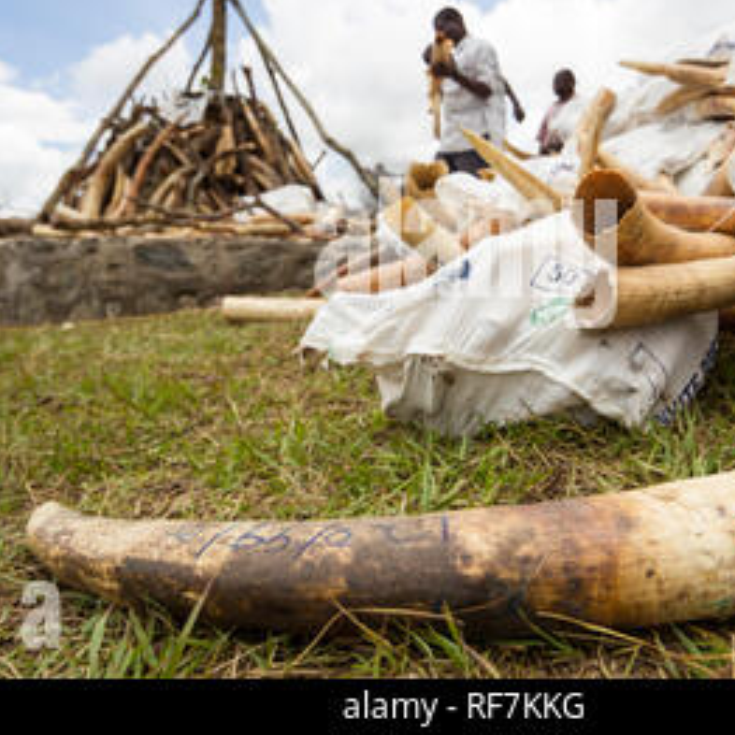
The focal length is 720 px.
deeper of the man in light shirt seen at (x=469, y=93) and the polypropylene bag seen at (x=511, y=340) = man in light shirt
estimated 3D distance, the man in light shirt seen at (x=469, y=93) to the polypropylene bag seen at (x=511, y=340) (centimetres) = 283
